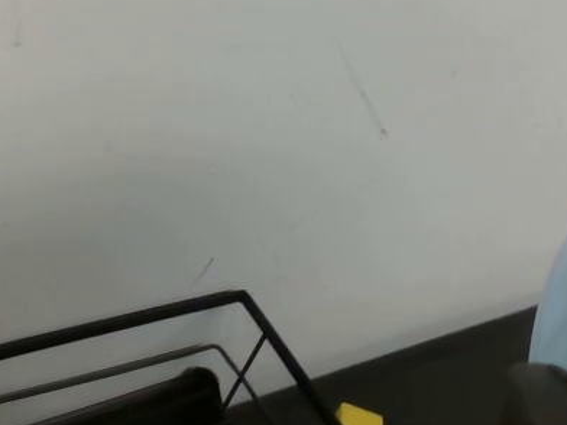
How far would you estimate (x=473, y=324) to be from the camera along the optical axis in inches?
36.06

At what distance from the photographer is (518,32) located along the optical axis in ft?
1.93

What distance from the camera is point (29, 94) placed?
399mm

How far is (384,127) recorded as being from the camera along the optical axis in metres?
0.58

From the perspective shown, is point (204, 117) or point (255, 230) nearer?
point (204, 117)

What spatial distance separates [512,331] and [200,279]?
1.547 feet

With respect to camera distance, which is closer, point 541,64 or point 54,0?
point 54,0

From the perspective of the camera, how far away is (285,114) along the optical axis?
1.681ft

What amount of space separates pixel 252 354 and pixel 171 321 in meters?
0.08

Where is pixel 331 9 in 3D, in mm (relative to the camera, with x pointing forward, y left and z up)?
(471, -26, 109)

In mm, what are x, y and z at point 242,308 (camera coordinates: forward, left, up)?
(652, 31, -72)

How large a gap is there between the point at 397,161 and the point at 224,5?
229mm

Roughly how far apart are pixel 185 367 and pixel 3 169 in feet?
0.96

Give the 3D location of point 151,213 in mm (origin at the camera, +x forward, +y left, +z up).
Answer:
(509, 78, 0)

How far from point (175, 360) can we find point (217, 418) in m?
0.07

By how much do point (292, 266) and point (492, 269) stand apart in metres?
0.28

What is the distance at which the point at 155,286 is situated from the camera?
1.855 ft

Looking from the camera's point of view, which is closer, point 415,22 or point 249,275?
point 415,22

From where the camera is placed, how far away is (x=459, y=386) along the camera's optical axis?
848 millimetres

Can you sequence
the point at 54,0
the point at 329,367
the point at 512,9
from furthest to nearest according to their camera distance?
the point at 329,367 > the point at 512,9 > the point at 54,0

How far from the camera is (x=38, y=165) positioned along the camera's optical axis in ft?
1.42

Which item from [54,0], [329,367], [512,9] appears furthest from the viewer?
[329,367]

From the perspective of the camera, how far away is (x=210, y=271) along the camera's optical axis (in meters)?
0.59
